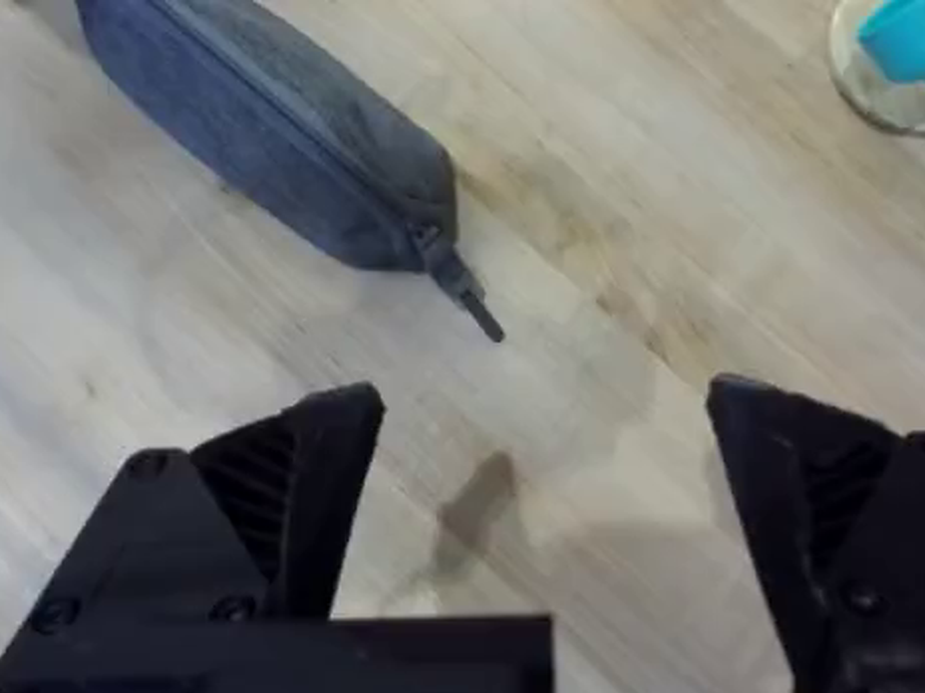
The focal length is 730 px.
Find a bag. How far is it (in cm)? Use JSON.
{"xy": [260, 102], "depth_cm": 31.1}
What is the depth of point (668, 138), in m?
0.402
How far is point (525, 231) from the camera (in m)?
0.392
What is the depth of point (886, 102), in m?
0.394
